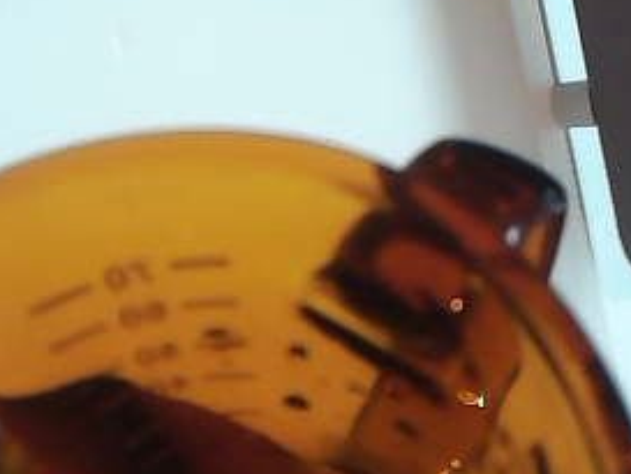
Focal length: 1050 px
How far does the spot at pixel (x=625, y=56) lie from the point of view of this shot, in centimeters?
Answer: About 48 centimeters.
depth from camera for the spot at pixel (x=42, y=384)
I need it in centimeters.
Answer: It's 8 centimeters away.
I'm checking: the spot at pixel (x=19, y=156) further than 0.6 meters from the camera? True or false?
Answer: false
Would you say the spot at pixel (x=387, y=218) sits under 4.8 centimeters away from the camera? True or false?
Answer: false
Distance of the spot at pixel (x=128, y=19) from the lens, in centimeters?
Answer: I'd say 30 centimeters.
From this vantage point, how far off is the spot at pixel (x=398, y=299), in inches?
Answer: 3 inches from the camera.
